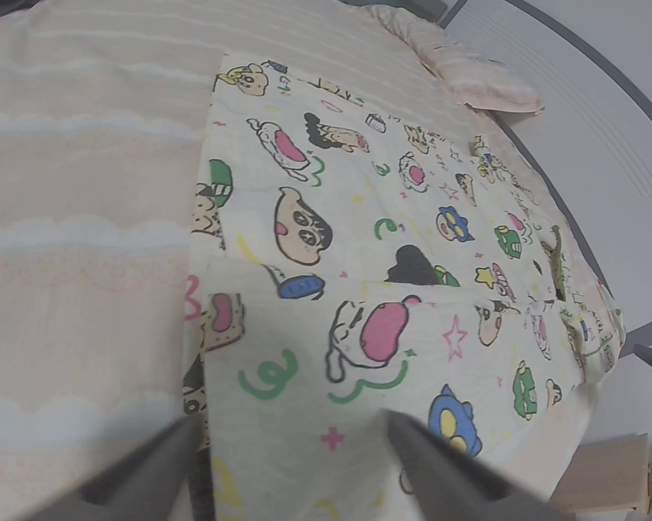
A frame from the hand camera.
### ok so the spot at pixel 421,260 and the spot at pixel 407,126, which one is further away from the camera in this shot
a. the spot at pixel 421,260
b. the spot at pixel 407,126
b

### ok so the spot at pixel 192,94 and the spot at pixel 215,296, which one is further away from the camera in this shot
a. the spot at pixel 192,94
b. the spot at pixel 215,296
a

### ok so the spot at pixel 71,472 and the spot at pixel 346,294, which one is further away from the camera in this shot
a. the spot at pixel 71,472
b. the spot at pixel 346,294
b

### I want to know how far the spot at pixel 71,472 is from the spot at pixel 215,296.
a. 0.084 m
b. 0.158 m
a

